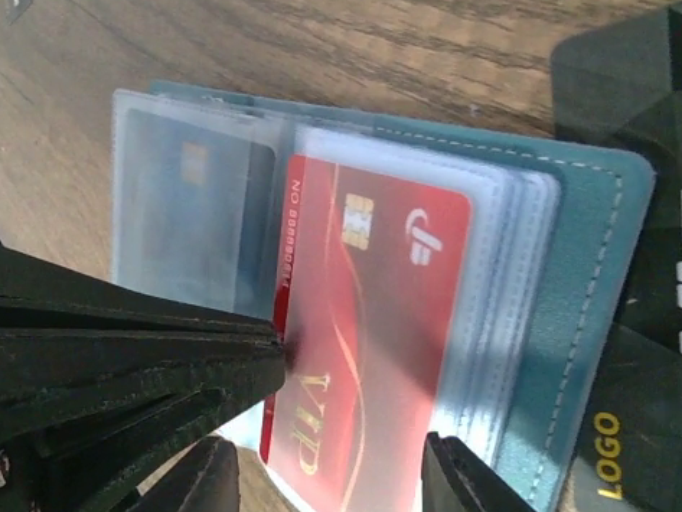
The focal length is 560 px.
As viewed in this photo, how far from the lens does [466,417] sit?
10.6 cm

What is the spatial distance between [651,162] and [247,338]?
0.09 meters

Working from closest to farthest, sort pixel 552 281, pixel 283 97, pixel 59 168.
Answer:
pixel 552 281
pixel 283 97
pixel 59 168

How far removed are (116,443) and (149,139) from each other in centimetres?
8.3

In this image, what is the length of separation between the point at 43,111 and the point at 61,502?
254 millimetres

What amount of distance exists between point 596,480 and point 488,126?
2.69 inches

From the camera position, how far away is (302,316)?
135 mm

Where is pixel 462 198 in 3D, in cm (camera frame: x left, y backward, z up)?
(-2.1, -10.1, 1.0)

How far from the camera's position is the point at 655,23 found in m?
0.09

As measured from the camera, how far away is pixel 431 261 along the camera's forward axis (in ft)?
0.35

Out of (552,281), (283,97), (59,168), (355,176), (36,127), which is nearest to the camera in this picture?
(552,281)

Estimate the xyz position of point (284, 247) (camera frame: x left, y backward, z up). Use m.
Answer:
(0.014, -0.139, 0.002)

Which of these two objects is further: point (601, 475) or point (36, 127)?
point (36, 127)

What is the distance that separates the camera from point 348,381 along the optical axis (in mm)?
125

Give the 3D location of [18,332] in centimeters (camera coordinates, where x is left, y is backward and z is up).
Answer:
(6.4, -10.8, -1.5)

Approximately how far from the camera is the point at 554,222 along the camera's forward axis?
9.5 cm

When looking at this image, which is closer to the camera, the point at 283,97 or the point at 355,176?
the point at 355,176

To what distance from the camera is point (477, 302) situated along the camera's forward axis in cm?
10.0

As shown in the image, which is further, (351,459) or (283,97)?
(283,97)

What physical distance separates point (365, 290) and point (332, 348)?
1.8 cm

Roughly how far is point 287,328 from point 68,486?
0.06 metres

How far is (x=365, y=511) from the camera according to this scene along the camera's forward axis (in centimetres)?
12.4

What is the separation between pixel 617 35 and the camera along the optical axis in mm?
93
